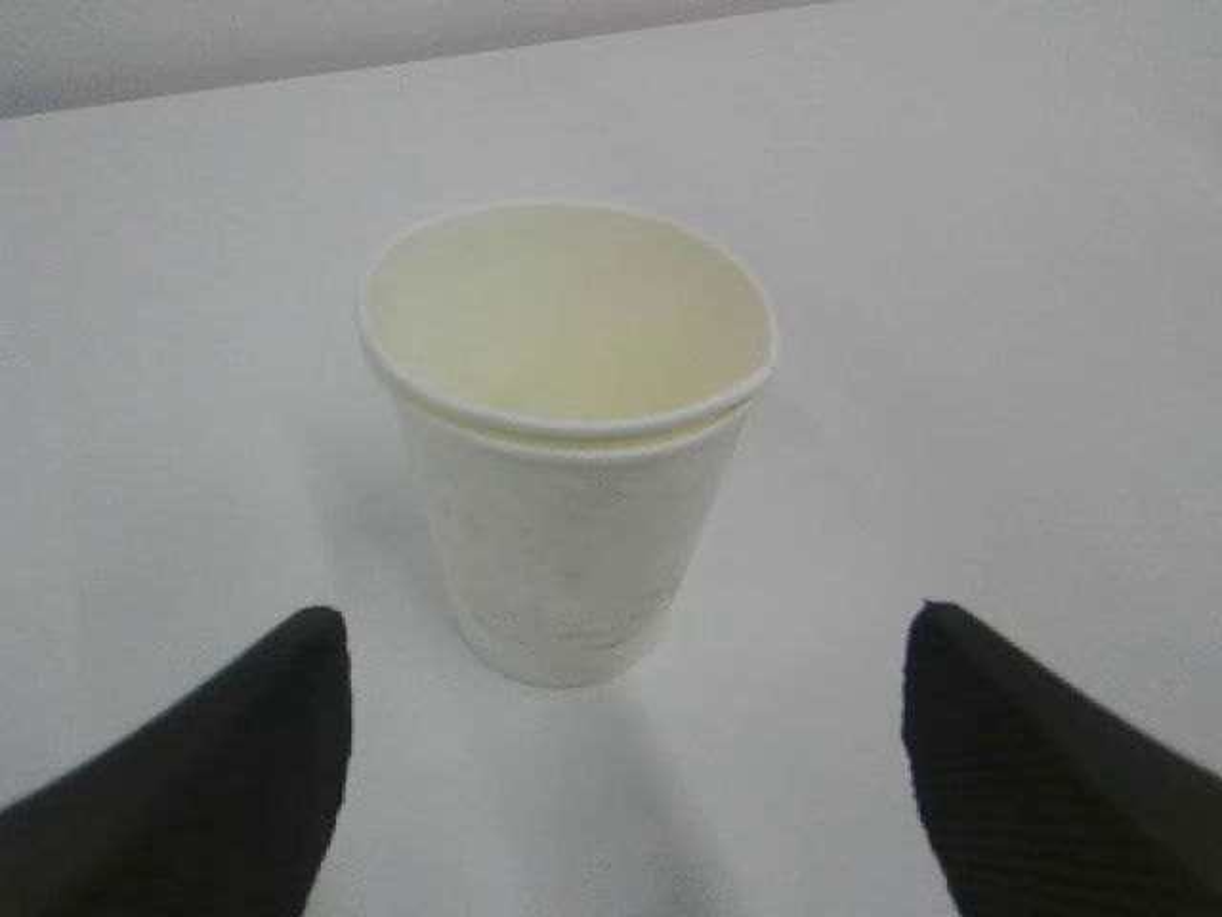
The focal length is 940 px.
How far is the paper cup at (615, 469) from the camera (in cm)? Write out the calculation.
Actual size ≈ 9.3 cm
Edges: (526, 203), (664, 614)
Size in the image = sqrt((664 - 526)^2 + (614 - 203)^2) = 434 px
Distance = focal length * actual size / size in the image = 940 * 9.3 / 434 = 20.1 cm
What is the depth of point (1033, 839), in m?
0.082
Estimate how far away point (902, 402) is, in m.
0.290
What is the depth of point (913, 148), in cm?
41.2
